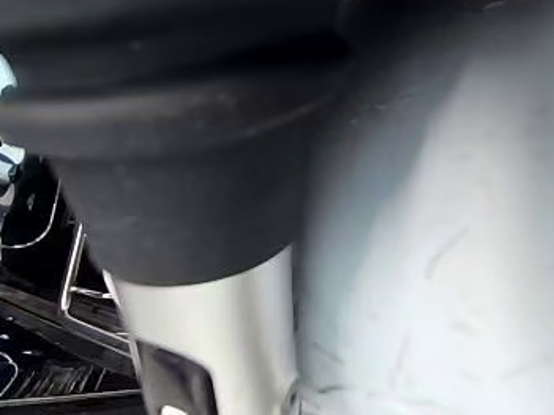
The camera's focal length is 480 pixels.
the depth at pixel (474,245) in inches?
around 2.5 in

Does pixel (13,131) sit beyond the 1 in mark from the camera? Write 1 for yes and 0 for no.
1

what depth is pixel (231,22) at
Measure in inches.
around 1.9 in

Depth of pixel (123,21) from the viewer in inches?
around 1.9 in

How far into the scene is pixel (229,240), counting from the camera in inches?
around 2.4 in

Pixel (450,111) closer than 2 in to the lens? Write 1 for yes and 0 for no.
0

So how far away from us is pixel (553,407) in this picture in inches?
around 2.4 in

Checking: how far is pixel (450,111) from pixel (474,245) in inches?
around 0.8 in

